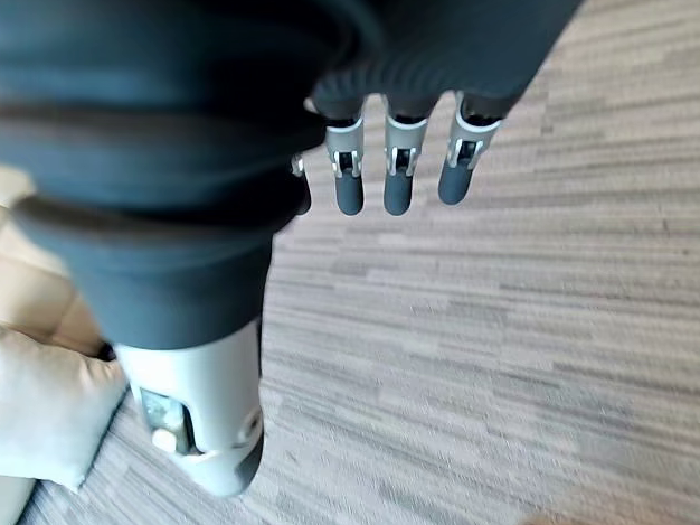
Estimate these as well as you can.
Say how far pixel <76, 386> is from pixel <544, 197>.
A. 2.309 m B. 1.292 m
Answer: B.
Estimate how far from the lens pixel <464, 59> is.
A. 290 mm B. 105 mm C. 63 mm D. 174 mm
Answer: C.
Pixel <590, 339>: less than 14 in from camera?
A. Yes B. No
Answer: B.
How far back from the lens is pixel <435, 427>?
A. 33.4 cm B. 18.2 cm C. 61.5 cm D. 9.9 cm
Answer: C.
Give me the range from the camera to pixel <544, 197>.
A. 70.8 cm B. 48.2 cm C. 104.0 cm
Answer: A.
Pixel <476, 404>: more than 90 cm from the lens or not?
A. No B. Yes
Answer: A.
